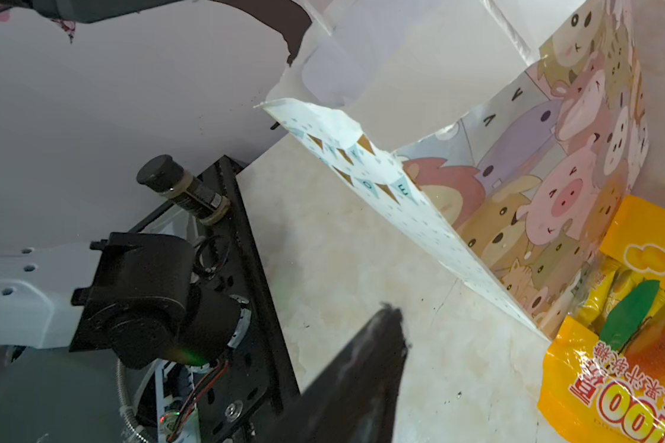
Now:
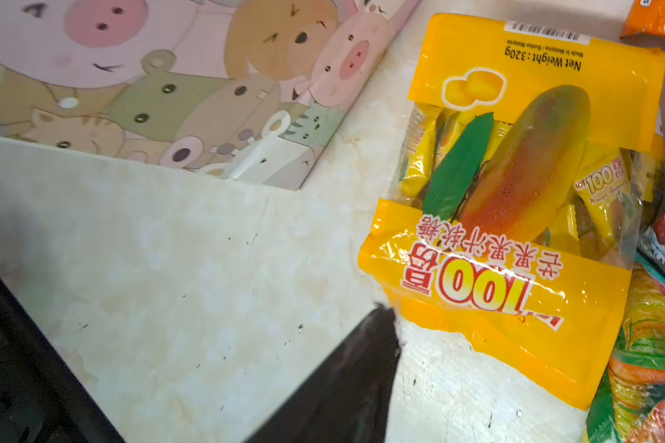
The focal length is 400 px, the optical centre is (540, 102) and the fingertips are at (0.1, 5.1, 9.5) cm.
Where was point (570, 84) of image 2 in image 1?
out of view
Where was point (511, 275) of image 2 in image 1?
[658, 415]
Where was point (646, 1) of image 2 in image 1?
out of view
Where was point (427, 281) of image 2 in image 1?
[591, 394]
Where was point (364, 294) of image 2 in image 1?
[514, 386]
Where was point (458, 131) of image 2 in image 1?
[630, 286]
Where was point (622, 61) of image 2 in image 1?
out of view
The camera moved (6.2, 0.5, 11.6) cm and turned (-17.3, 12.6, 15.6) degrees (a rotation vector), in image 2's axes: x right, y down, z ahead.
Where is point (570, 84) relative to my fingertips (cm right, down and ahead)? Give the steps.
Same point in image 1: out of view, so can't triangulate
Depth ≈ 20.8 cm
Right of the camera = (x - centre x) · depth / focal length = (570 - 540) · 20.8 / 400 = 1.6 cm
Down from the camera = (y - centre y) · depth / focal length = (84 - 102) · 20.8 / 400 = -0.9 cm
From the fingertips = (right, down, depth) - fingertips = (1.6, -0.9, 20.8) - (0.1, 5.1, 9.5) = (1.5, -6.0, 11.3) cm
Between the fingers? no
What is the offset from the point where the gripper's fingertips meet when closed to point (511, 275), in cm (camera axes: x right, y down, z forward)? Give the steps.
Same point in image 1: (658, 415)
Lens distortion: small
Corrected for the turn = (658, 415) rotated by (17.3, -12.6, -15.6) degrees = (606, 222)
Shift in x = 606 - 511 = 95 px
Pixels from centre = 606 - 540 = 66 px
Depth = (focal length · move right - pixels from centre · move ahead) / shift = (400 · 6.2 - 66 · 11.6) / 95 = (2480 - 765.6) / 95 = 1714.4 / 95 = 18.0 cm
Right of the camera ≈ -1.3 cm
Down from the camera ≈ 7.3 cm
From the fingertips = (right, down, depth) - fingertips = (-1.3, 7.3, 18.0) - (0.1, 5.1, 9.5) = (-1.4, 2.2, 8.5) cm
Between the fingers? no
